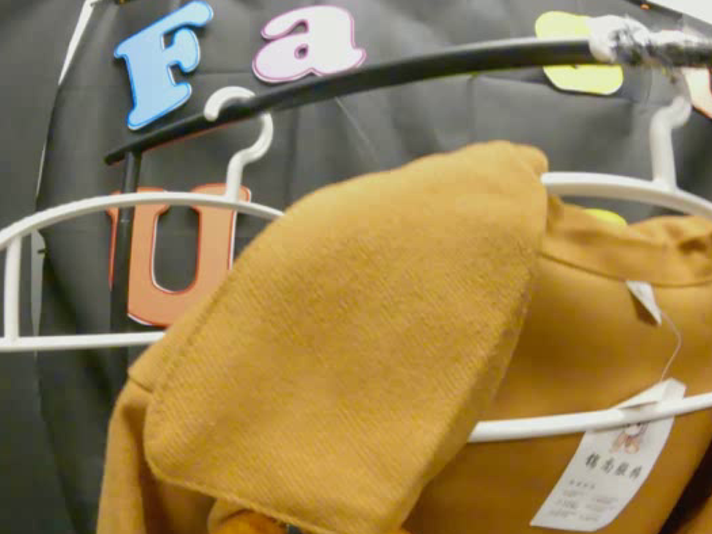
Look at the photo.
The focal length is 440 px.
Please report the distance between the lens and the spot at pixel (495, 128).
=> 679mm.
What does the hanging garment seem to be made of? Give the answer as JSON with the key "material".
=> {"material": "woven fabric"}
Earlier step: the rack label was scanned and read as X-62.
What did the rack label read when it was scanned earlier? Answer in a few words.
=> It read X-62.
Check whether the distance from the camera to the ochre-brown garment @ (395, 373) is below 220mm. Yes or no?
=> Yes.
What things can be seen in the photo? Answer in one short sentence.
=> A mustard-coloured garment with a tag, white hangers, a black rail and colourful letters on a dark backdrop are in view.
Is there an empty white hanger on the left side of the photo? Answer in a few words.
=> Yes, there is.
